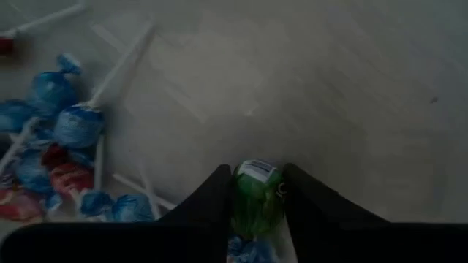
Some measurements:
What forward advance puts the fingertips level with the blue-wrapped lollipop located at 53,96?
2.7 centimetres
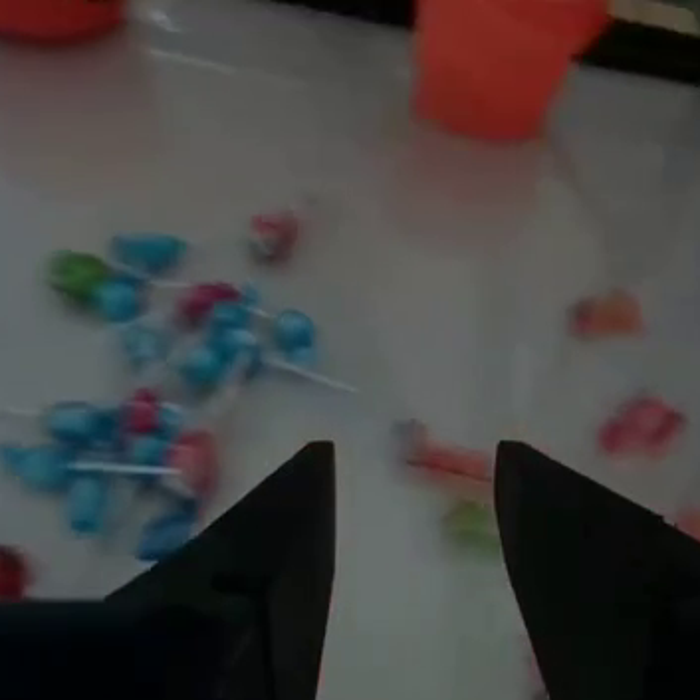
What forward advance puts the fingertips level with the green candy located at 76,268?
25.2 centimetres
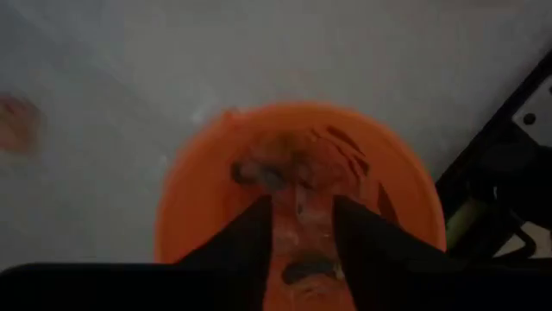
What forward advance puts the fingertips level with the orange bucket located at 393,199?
5.8 centimetres
